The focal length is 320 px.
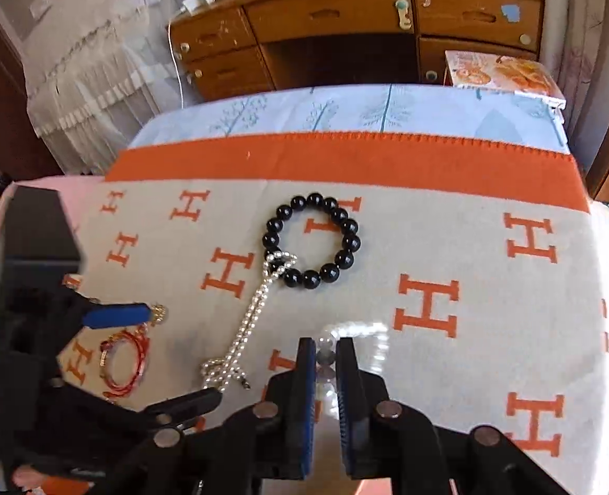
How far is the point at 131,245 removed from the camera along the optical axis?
13.77 inches

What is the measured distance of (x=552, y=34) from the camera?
473 millimetres

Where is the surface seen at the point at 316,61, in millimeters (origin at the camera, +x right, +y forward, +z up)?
(31, 931, 615)

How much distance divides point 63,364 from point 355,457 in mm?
394

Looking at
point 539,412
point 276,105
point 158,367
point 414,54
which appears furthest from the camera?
point 414,54

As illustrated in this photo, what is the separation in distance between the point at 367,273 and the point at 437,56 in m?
0.781

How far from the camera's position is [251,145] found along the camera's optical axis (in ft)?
1.236

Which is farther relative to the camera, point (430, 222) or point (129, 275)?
point (129, 275)

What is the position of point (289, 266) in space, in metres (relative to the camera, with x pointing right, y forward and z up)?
(-0.012, 0.258, -0.015)

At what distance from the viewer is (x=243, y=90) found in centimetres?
106.2

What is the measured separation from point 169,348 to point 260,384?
0.098m

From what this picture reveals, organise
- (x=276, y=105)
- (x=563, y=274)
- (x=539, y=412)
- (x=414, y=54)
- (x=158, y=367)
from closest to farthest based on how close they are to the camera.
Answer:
(x=539, y=412), (x=563, y=274), (x=158, y=367), (x=276, y=105), (x=414, y=54)

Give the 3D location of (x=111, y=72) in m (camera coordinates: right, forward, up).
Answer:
(-0.809, 1.001, 0.728)

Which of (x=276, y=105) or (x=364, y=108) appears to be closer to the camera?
(x=364, y=108)

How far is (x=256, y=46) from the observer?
0.887 meters

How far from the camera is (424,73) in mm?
774

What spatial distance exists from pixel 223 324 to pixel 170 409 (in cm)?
11.7

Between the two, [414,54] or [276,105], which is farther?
[414,54]

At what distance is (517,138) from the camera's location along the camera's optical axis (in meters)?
0.275

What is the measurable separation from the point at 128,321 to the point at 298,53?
100.2 cm

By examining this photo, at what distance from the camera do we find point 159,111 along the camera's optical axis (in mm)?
1121

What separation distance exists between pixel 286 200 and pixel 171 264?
0.448 feet

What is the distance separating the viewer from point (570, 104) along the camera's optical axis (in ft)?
1.918
